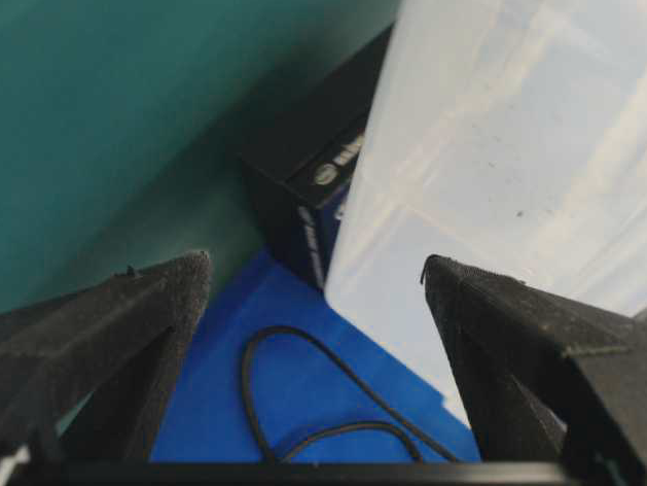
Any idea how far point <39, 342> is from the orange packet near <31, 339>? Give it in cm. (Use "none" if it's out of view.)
none
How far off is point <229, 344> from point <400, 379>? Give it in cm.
I'd say 9.1 cm.
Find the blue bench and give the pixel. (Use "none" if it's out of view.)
<292, 356>
